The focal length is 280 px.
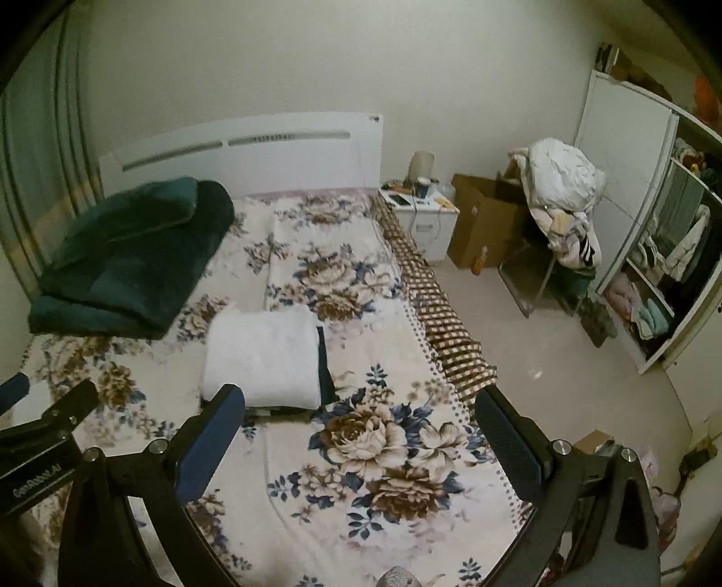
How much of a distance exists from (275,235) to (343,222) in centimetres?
30.2

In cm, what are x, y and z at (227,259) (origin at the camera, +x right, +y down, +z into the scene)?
(-48.3, -17.4, 93.3)

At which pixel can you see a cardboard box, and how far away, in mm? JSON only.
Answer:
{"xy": [485, 221], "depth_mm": 1526}

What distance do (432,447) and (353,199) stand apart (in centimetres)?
122.1

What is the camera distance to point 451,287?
167.2 centimetres

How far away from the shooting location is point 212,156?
1.194m

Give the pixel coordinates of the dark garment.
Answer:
(324, 365)

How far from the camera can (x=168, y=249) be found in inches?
28.24

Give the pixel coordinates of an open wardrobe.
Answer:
(663, 253)

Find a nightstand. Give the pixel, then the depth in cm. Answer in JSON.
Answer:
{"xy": [421, 210], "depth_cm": 143.5}

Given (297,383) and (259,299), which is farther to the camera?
(259,299)

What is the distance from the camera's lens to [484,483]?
0.463m

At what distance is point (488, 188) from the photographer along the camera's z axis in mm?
1785

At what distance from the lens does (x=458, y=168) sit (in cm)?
164.2

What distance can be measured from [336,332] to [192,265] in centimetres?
52.5

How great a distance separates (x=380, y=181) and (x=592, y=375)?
1.830 meters

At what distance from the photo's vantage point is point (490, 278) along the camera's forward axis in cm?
178.1

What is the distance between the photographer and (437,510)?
426 mm

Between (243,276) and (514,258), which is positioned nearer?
(243,276)

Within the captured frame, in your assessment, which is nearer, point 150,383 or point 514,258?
point 150,383

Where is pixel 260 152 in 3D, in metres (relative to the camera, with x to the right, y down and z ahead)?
(-0.525, -0.822, 1.257)
